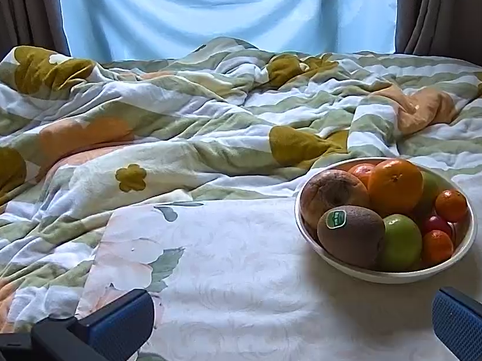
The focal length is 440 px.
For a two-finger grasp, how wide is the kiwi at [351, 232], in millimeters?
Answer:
61 millimeters
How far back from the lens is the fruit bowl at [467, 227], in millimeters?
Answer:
435 millimeters
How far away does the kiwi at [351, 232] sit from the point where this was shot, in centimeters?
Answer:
37.9 centimeters
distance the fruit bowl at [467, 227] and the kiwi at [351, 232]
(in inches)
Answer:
5.7 inches
